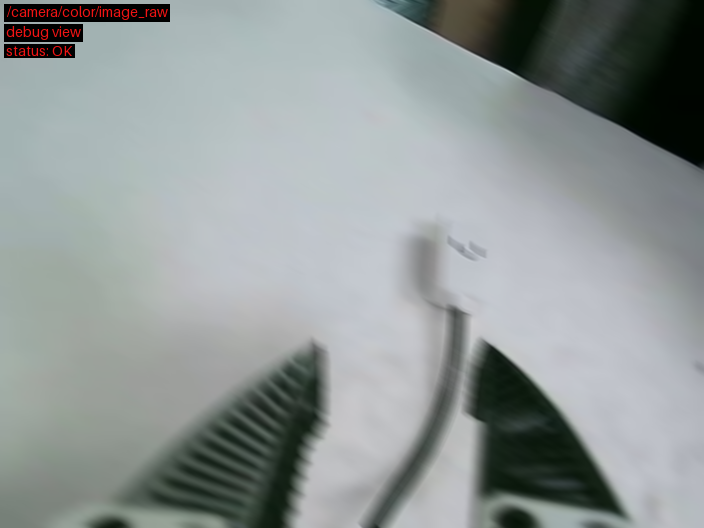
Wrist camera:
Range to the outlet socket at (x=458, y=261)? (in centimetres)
around 24.4 cm
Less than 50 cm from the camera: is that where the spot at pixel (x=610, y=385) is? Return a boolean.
true
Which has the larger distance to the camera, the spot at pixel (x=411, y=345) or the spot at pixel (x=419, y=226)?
the spot at pixel (x=419, y=226)
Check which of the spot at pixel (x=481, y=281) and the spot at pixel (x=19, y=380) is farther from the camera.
the spot at pixel (x=481, y=281)
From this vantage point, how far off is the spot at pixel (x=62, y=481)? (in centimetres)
around 17.1 cm
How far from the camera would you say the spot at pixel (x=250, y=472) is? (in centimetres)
around 8.8 cm
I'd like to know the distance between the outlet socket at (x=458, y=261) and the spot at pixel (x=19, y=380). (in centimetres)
around 19.1 cm
